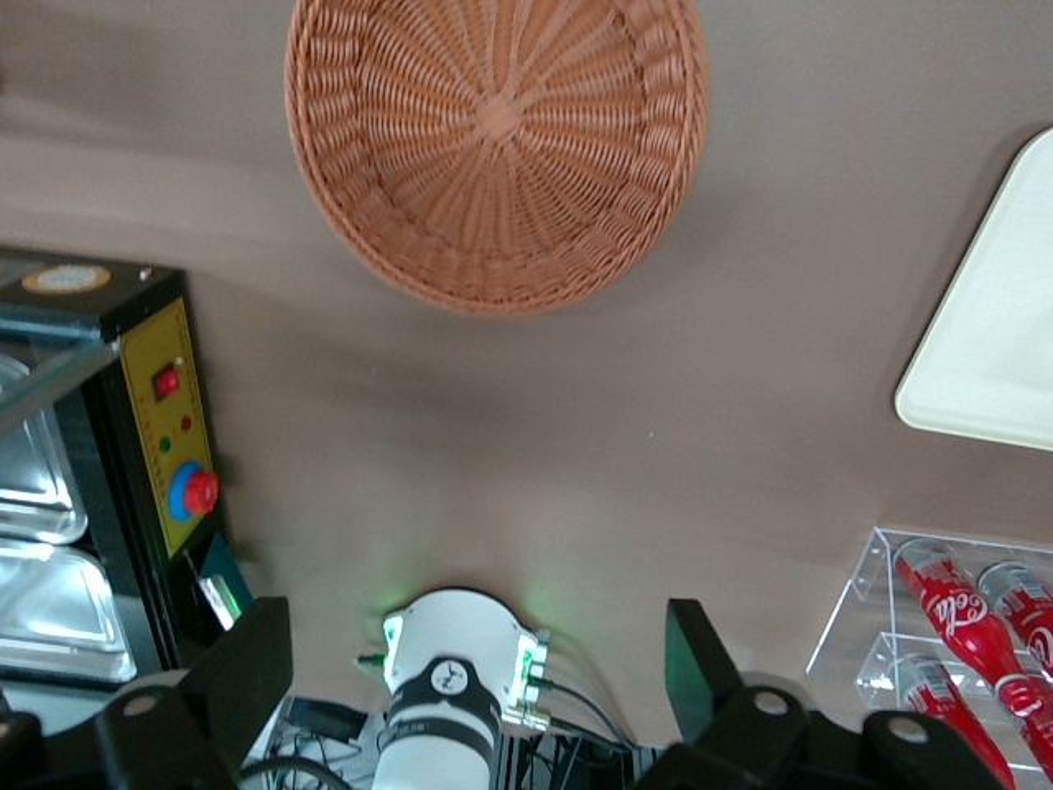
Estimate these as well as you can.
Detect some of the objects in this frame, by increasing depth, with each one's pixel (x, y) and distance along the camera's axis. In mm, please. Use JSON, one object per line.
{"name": "round wicker basket", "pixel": [500, 157], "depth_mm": 497}
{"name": "white plastic tray", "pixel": [983, 367], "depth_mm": 563}
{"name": "silver metal tray", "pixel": [40, 497], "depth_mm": 566}
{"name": "red soda bottle", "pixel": [958, 613], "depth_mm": 584}
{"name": "silver metal tray", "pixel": [60, 614], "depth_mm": 652}
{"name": "red soda bottle", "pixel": [923, 682], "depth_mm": 665}
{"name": "clear acrylic bin", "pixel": [876, 621], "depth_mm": 726}

